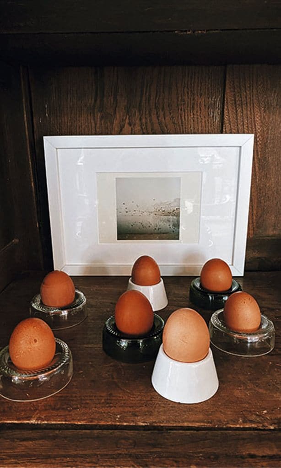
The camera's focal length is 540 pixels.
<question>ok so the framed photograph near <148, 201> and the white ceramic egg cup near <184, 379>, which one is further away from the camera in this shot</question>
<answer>the framed photograph</answer>
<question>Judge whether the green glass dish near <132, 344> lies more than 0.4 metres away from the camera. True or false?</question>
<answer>true</answer>
